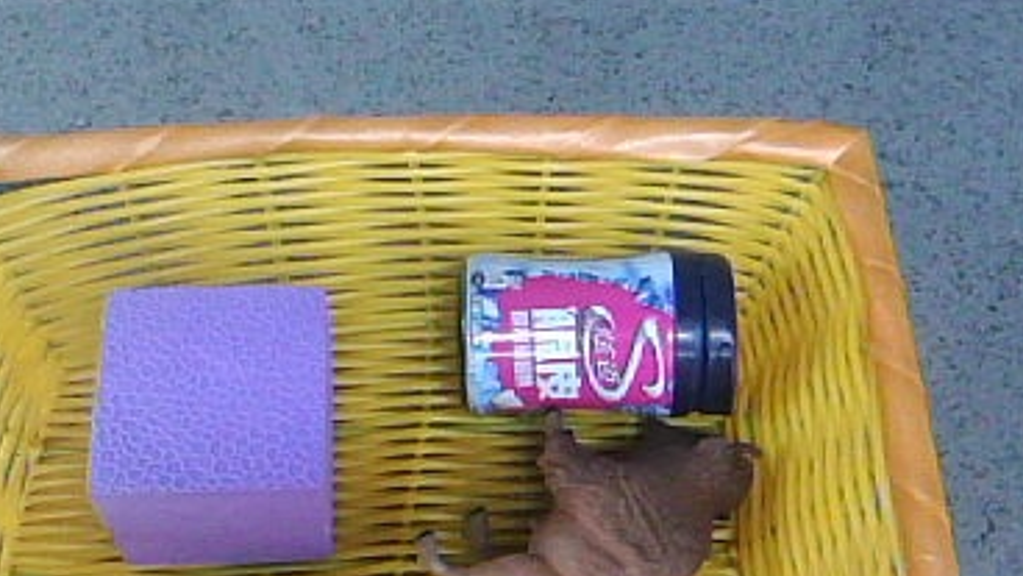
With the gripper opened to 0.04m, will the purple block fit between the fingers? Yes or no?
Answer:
No
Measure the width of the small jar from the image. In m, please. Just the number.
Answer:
0.042
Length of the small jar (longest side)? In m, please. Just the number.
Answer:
0.076
